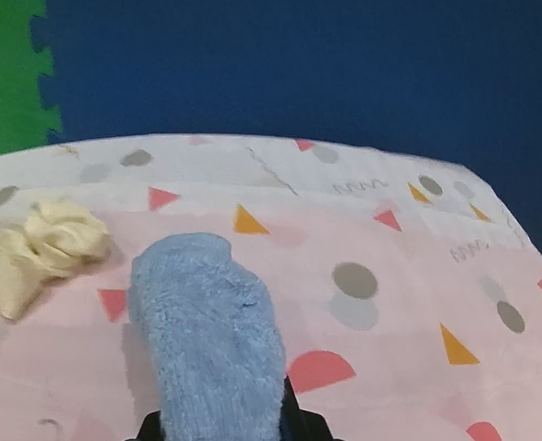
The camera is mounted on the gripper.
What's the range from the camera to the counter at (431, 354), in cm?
Around 17.4 centimeters.
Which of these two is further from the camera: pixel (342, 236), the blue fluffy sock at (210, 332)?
Pixel (342, 236).
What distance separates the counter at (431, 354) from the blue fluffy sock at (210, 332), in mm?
Around 150 millimeters.
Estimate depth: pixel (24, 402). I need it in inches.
Around 4.5 inches.
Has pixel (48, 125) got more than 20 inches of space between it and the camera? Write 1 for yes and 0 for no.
0
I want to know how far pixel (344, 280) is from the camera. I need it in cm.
Around 21.3 centimeters.
